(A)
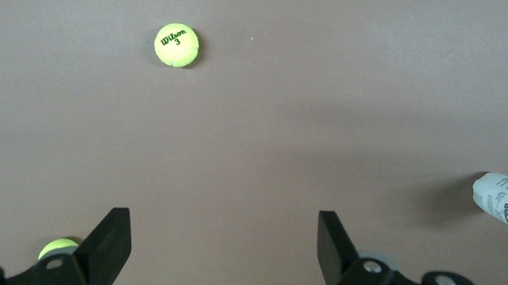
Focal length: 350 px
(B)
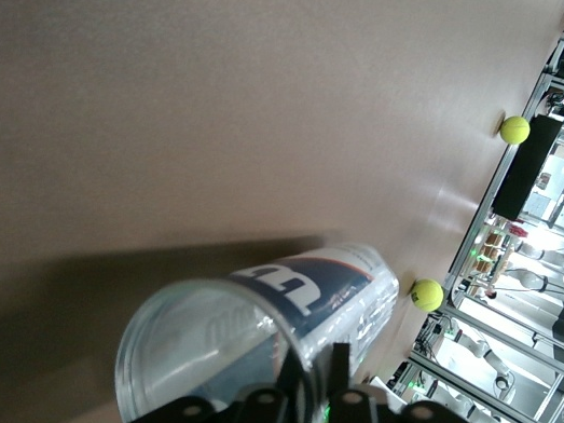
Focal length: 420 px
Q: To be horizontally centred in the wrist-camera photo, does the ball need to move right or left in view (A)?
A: right
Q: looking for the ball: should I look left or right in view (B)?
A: right
